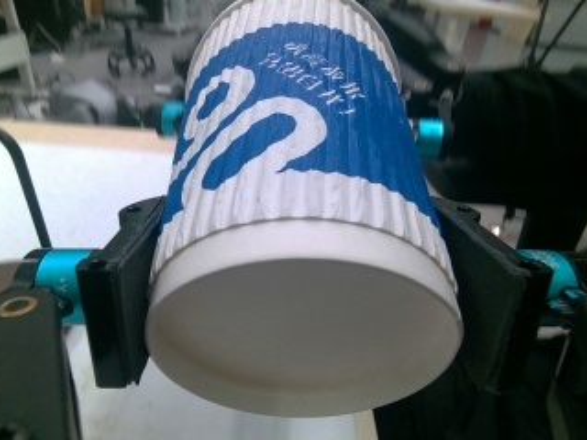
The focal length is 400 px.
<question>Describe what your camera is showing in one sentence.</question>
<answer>A ribbed blue-and-white paper cup is held sideways between two black gripper jaws with teal fittings, its white base facing the camera, with a blurry room behind it.</answer>
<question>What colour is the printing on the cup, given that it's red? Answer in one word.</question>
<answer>Blue</answer>
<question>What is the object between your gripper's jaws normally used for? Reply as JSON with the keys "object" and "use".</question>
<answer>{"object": "paper cup", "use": "holding drinks"}</answer>
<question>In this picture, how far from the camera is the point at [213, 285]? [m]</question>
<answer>0.067m</answer>
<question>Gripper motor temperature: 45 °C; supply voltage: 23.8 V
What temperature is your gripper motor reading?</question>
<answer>It reads 45 °C.</answer>
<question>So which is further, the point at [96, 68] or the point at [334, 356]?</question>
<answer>the point at [96, 68]</answer>
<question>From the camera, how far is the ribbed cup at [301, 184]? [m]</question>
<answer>0.073m</answer>
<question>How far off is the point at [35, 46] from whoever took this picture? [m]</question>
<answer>3.296m</answer>
